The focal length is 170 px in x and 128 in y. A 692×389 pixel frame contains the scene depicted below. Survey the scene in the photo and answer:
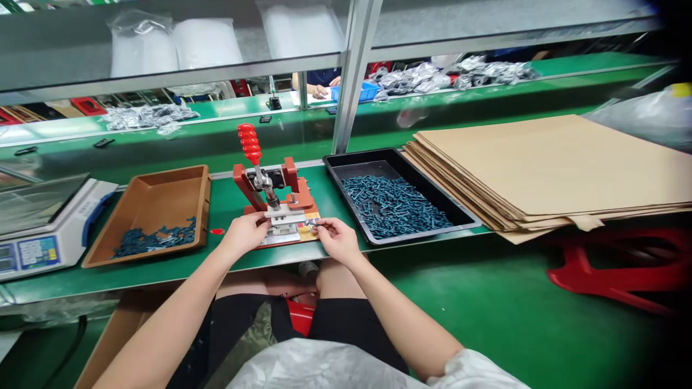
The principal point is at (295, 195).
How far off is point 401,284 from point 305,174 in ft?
3.531

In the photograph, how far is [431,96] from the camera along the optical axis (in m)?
1.038

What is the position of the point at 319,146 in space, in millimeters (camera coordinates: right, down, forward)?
(167, -450, 1180)

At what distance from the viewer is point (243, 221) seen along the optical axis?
13.07 inches

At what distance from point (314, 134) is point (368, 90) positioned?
428 millimetres

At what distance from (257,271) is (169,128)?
1063 millimetres

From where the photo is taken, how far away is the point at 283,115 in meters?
1.064

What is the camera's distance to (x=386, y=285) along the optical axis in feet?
1.025

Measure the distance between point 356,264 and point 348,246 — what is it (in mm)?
45

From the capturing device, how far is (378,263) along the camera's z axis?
1060 mm

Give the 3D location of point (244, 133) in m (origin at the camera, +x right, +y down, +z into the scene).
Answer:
(-0.058, -0.093, 0.195)

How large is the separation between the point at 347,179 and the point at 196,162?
0.976m

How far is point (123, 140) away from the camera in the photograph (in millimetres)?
923

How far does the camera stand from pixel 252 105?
3149 mm

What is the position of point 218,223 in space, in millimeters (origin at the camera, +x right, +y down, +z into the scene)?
(-223, 112, 490)

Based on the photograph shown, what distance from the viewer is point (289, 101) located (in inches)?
42.92

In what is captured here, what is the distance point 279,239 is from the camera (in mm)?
414
